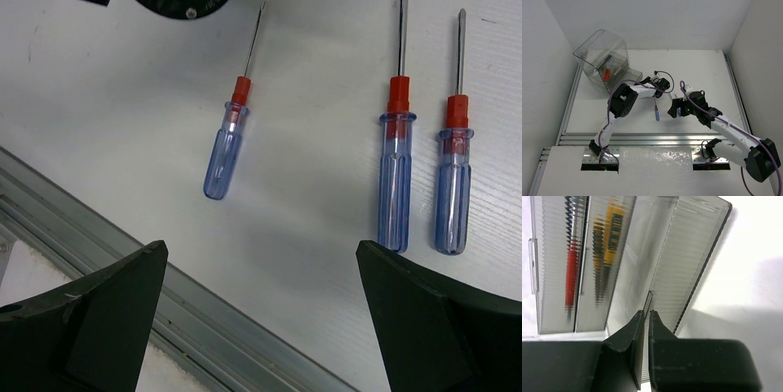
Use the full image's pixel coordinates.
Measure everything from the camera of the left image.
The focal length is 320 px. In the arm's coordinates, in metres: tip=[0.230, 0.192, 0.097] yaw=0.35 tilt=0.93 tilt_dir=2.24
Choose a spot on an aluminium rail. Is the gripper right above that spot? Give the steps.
Aluminium rail: at (122, 236)
Going straight down, the gripper lands at: (316, 231)
Offset right in the image ≈ -0.201 m
Offset up in the image ≈ -0.011 m
Image right, in the arm's axes = (cos(yaw), sin(yaw)) = (cos(0.35), sin(0.35)) = (0.939, 0.343)
Image up, in the arm's axes = (-sin(yaw), cos(yaw)) = (-0.343, 0.939)
Move = offset right × image right + offset up × image up = -0.201 × (0.939, 0.343) + (-0.011) × (-0.343, 0.939) = (-0.185, -0.079) m
Target = tip + move = (0.230, 0.192) + (-0.185, -0.079) = (0.045, 0.113) m
Distance to move = √((-0.185)² + (-0.079)²) = 0.201 m
Lined up (within 0.02 m)? 0.201 ≥ 0.02, so no
